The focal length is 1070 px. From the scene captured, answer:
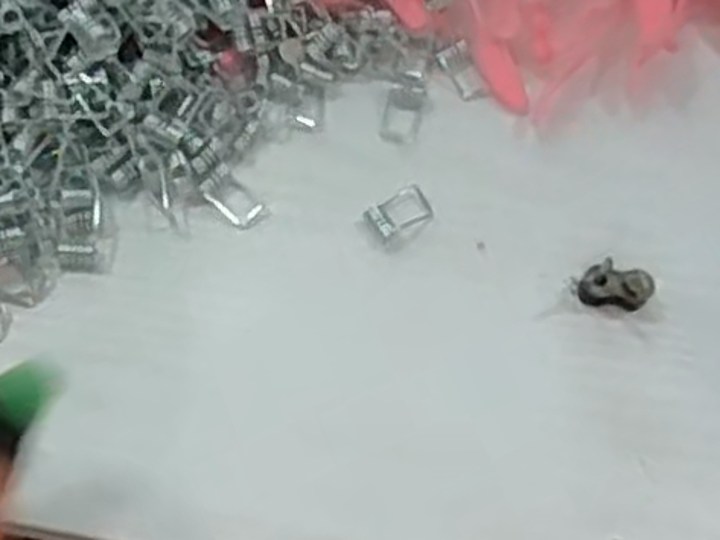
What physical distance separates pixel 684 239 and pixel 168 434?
18.8cm

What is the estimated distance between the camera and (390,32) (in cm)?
39.6

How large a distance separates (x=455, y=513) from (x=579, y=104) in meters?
0.159

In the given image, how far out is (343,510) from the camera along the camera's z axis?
1.092ft

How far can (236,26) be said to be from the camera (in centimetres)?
38.6

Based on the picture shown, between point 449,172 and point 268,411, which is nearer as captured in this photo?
point 268,411

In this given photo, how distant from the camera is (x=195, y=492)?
0.333 metres

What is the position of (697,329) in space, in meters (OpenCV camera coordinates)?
(0.115, 0.020, 0.360)

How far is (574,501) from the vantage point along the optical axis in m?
0.333

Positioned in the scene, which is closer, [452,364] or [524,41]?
[452,364]

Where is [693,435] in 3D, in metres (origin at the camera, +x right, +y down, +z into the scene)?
(0.109, 0.054, 0.345)

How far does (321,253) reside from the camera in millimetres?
369

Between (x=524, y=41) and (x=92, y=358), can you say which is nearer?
(x=92, y=358)

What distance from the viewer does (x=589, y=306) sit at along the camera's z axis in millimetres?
362

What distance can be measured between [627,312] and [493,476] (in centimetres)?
7.5

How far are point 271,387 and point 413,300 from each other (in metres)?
0.056

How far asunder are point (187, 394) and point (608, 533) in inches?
5.53

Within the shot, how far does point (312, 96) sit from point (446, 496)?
6.05 inches

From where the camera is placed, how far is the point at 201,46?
382 mm

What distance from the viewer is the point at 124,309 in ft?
1.186

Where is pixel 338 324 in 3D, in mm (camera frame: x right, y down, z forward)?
(-7, 19, 358)
